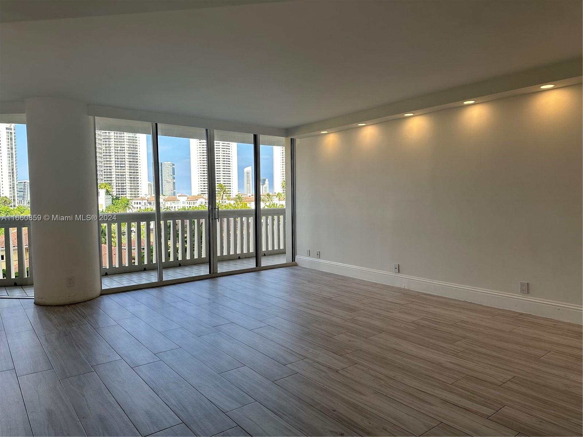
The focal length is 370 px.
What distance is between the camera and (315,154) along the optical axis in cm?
636

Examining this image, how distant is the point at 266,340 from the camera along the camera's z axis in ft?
10.5

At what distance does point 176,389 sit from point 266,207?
14.6 feet

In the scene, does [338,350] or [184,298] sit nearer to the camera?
[338,350]

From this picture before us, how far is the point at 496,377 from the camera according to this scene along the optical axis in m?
2.51

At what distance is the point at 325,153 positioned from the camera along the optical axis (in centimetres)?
616

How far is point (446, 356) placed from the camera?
286cm

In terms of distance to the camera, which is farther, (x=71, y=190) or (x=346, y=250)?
(x=346, y=250)

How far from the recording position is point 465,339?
10.4 feet

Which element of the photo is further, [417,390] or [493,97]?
[493,97]

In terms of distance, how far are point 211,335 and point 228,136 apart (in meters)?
3.58

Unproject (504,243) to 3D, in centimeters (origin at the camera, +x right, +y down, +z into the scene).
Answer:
(234, 27, 403)

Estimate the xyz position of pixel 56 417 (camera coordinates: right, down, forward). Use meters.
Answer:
(-1.35, 1.14, 2.10)

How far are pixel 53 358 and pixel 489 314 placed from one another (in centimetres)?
410

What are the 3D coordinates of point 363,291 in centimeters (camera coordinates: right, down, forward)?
(95, 97, 487)

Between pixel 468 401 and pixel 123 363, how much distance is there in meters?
2.42

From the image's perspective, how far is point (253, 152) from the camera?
6324mm

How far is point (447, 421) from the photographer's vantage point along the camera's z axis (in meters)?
2.02

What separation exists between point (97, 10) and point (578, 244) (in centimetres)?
431

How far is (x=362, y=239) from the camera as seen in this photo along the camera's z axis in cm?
559

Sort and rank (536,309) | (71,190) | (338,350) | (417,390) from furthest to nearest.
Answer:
(71,190) → (536,309) → (338,350) → (417,390)

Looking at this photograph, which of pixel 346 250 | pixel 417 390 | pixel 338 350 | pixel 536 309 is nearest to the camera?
pixel 417 390

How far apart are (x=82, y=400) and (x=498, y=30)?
3767 millimetres
